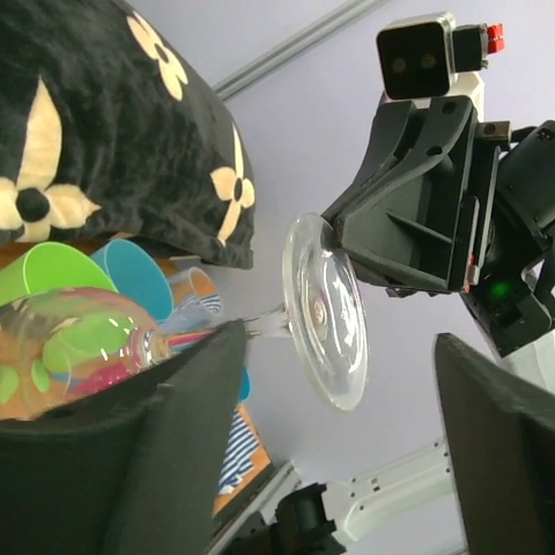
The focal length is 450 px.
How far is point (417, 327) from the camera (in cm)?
86.4
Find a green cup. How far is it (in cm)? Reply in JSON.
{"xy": [50, 266], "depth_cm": 31.9}
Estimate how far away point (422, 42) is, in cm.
25.2
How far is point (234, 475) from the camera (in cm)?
64.7
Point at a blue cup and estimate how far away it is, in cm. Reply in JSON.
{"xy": [140, 280], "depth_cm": 41.7}
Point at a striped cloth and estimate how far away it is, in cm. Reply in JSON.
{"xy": [243, 445], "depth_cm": 71.9}
